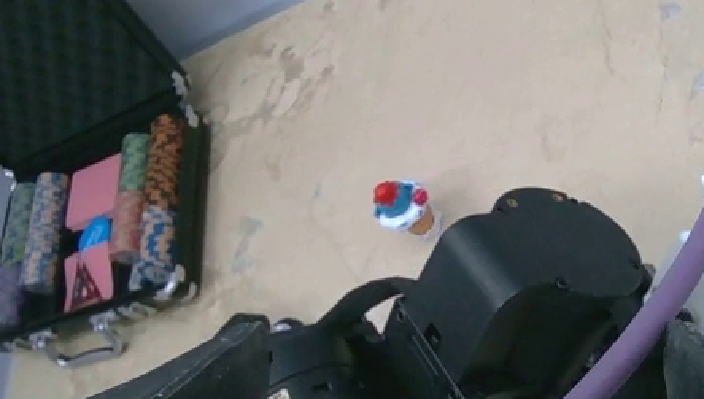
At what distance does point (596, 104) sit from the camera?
505 millimetres

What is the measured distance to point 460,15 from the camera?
623mm

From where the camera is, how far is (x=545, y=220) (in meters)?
0.23

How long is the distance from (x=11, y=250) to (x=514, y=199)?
742 millimetres

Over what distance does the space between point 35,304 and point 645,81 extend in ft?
2.21

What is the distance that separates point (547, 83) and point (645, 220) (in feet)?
0.48

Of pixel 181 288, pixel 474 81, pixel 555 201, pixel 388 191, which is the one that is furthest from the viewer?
pixel 181 288

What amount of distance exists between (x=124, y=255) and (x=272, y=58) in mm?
249

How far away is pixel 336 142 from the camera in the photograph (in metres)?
0.66

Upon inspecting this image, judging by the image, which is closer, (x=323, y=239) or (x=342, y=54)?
(x=323, y=239)

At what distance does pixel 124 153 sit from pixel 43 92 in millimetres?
119

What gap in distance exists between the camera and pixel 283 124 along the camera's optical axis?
0.71 meters

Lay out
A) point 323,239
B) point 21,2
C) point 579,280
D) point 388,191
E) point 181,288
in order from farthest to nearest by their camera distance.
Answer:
point 21,2
point 181,288
point 323,239
point 388,191
point 579,280

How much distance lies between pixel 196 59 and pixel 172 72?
0.09 metres

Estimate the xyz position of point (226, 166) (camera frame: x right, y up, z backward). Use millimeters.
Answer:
(-124, 33, -738)

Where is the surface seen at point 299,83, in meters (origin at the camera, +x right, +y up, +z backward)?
(-0.049, 0.115, -0.718)

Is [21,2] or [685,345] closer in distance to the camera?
[685,345]

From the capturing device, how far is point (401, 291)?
0.912ft

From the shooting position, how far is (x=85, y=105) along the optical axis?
0.81 m

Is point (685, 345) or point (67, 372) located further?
point (67, 372)

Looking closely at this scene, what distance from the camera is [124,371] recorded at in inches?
28.28

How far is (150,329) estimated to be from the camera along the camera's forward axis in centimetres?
71.7

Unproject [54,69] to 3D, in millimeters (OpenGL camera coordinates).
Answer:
(-302, 133, -784)
